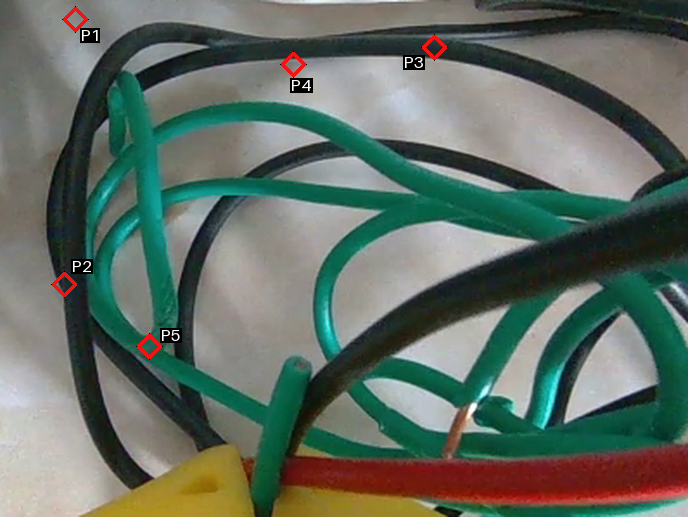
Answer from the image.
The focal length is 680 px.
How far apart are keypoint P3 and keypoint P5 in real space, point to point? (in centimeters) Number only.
8.1
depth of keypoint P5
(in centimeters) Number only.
10.7
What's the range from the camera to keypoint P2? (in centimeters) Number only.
10.8
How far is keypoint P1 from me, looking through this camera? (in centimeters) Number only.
12.4
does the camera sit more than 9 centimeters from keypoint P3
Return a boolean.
true
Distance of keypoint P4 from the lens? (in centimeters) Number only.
13.3
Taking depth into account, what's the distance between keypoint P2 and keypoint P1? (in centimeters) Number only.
5.3
